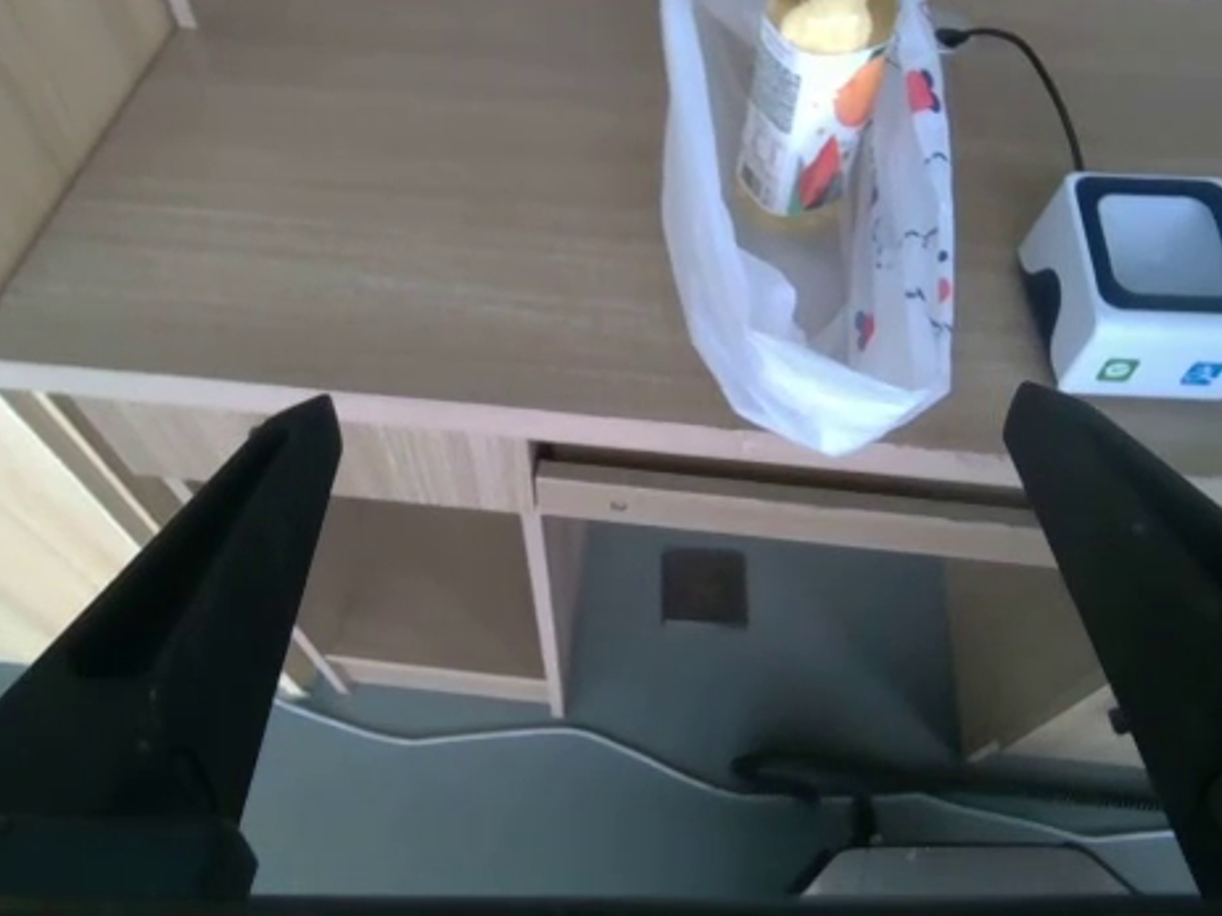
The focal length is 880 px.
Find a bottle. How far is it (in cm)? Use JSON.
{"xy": [832, 6], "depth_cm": 43.5}
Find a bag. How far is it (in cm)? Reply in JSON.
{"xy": [819, 310], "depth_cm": 50.7}
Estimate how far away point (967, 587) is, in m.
1.113
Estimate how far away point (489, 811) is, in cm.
103.1
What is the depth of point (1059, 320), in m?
0.478
